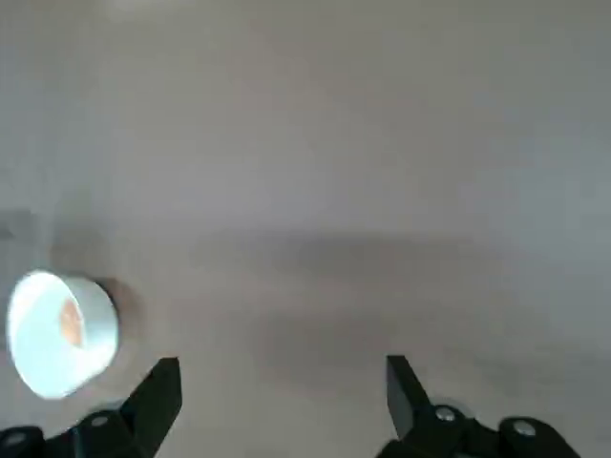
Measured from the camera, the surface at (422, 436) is nine centimetres away.
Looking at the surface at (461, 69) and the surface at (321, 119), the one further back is the surface at (321, 119).
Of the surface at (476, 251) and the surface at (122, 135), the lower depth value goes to the surface at (476, 251).
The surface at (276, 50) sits thirty-one centimetres from the camera.
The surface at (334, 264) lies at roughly twenty-nine centimetres from the camera.
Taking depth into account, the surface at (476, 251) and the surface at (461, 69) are twelve centimetres apart.
